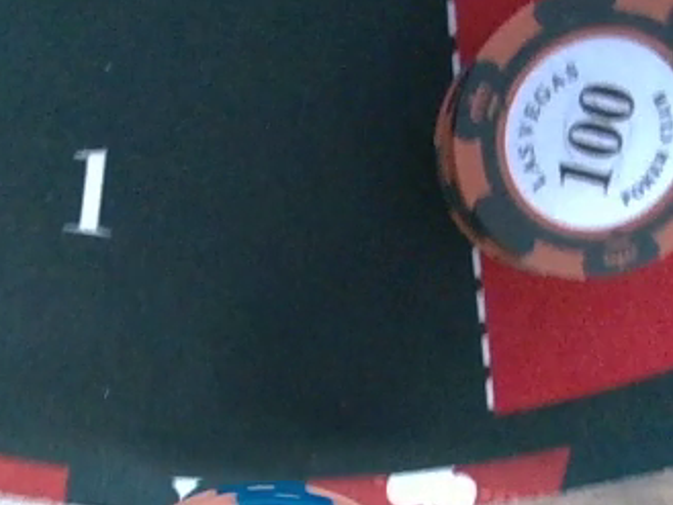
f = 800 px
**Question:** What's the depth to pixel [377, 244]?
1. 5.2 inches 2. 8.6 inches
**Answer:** 1

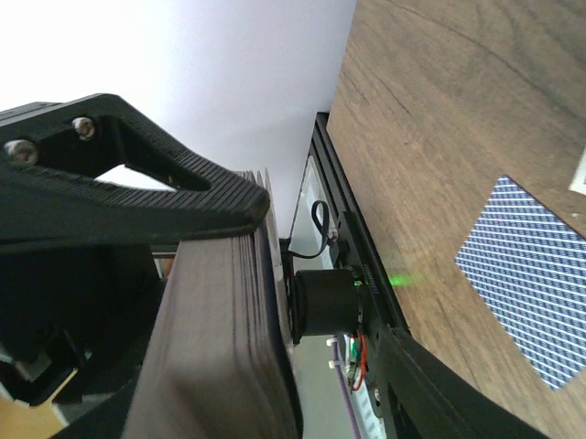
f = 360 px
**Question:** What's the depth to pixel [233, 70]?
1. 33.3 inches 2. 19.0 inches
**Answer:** 2

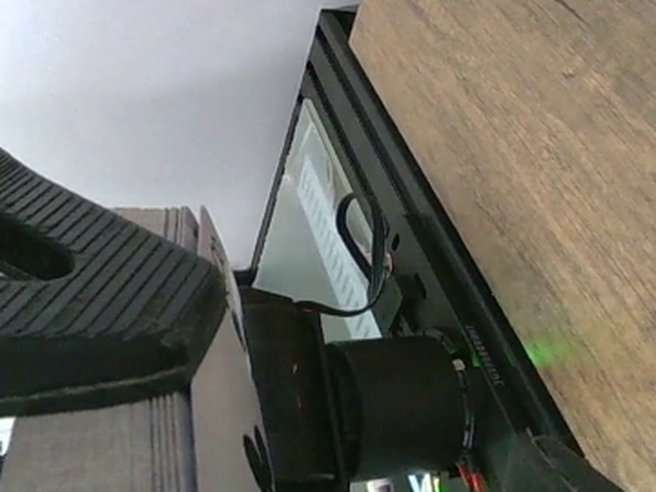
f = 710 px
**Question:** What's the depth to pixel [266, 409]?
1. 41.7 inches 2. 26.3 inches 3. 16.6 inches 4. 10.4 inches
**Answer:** 4

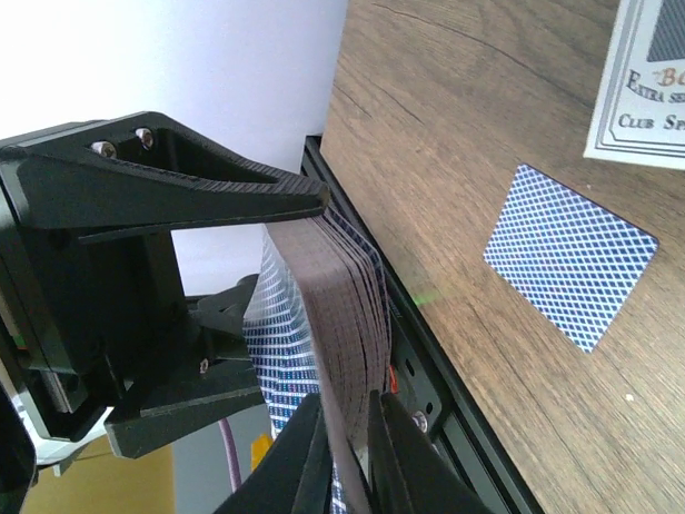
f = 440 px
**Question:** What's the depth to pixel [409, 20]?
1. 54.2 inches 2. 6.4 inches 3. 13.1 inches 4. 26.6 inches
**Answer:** 3

